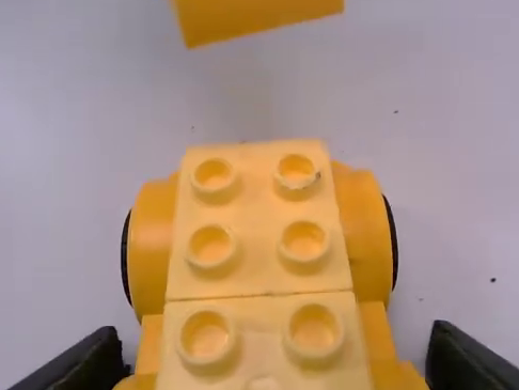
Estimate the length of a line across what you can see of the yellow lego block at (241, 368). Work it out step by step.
Real size ≈ 3.2 cm
Edge pixels: (160, 370), (367, 367)
Size in the image = sqrt((367 - 160)^2 + (370 - 367)^2) = 207 px
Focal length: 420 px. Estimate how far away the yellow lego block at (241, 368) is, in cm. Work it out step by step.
Depth = focal length * real size / size in the image = 420 * 3.2 / 207 = 6.5 cm
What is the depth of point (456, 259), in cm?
11.9
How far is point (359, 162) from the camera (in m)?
0.143
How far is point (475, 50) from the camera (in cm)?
18.2
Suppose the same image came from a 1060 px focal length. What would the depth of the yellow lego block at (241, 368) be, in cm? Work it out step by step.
Depth = focal length * real size / size in the image = 1060 * 3.2 / 207 = 16.4 cm
